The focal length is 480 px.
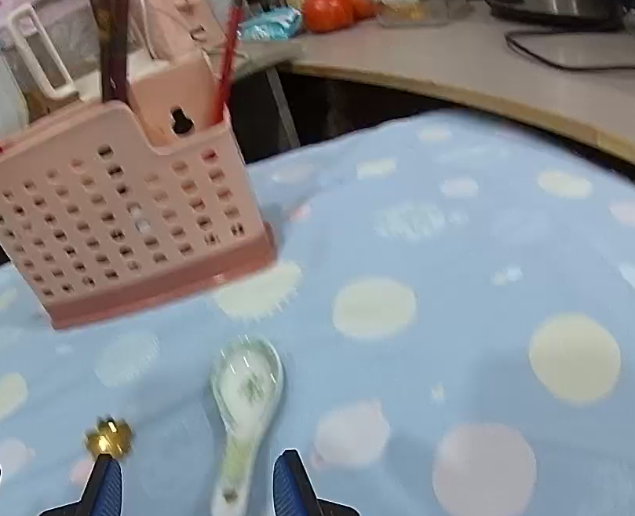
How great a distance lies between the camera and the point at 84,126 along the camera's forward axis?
25.8 cm

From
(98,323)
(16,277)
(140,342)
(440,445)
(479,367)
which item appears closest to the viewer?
(440,445)

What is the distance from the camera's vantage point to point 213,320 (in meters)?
0.305

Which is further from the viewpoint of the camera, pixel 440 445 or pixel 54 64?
pixel 54 64

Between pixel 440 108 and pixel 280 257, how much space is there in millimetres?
296

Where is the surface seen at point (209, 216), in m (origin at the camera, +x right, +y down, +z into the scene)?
(-0.070, -0.028, 0.315)

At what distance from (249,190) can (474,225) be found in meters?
0.154

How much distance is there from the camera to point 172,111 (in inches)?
12.83

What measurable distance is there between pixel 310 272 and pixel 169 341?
4.02 inches

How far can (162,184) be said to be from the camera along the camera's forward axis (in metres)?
0.293

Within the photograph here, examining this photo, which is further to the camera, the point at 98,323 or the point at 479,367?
the point at 98,323

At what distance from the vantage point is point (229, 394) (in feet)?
0.790

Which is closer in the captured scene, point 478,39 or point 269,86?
point 478,39

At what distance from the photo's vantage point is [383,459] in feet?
0.663

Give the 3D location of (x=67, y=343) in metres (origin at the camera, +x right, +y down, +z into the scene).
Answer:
(-0.181, 0.059, 0.317)

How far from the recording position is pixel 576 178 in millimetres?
355

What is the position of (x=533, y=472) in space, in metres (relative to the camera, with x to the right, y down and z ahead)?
(0.098, 0.084, 0.181)

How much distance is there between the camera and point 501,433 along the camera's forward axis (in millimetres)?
200

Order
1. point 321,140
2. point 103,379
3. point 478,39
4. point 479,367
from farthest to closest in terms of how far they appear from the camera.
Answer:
point 321,140 → point 478,39 → point 103,379 → point 479,367

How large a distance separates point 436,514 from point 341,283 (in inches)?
6.35

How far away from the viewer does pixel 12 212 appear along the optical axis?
11.04 inches

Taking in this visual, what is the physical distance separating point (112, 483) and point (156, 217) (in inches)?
9.03

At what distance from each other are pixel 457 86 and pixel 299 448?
1.307 ft
